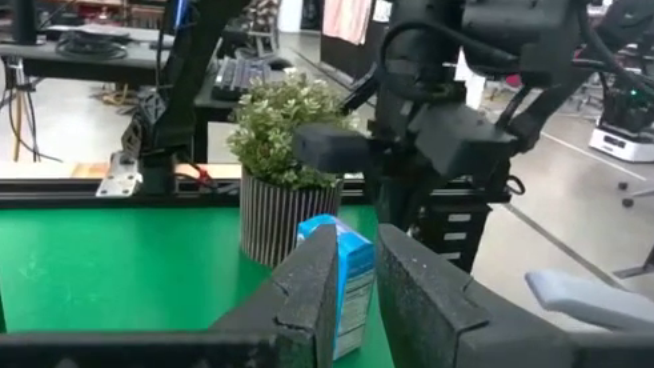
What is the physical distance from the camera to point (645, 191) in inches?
138.79

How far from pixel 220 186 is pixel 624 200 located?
3.615 meters

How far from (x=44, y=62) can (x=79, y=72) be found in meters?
0.076

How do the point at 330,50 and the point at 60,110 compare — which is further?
the point at 330,50

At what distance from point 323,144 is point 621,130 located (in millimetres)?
4665

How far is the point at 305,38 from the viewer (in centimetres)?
504.8

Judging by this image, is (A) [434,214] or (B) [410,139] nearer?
(B) [410,139]

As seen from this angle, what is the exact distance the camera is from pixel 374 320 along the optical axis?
0.489 m

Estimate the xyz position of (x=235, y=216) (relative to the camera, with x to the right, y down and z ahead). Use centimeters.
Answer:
(-14.2, 5.0, 66.4)

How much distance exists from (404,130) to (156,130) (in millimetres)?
400

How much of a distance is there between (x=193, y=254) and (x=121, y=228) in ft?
0.391

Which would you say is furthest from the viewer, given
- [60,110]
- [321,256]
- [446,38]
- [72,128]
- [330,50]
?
[330,50]

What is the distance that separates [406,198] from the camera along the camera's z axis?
35.9 cm

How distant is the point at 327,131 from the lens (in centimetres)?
31.5

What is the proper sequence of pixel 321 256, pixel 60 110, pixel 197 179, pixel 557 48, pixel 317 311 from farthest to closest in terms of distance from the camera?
pixel 60 110 → pixel 197 179 → pixel 557 48 → pixel 321 256 → pixel 317 311

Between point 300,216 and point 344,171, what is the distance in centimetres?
22.3

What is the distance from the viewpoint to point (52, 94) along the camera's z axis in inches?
151.12

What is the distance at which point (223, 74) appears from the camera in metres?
1.153

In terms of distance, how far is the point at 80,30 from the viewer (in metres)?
1.022

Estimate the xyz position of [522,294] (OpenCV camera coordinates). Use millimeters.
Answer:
(947, 531, 2121)

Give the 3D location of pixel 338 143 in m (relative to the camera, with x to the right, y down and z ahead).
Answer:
(0.008, -0.029, 0.302)

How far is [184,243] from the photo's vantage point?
1.899 ft

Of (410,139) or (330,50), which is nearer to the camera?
(410,139)
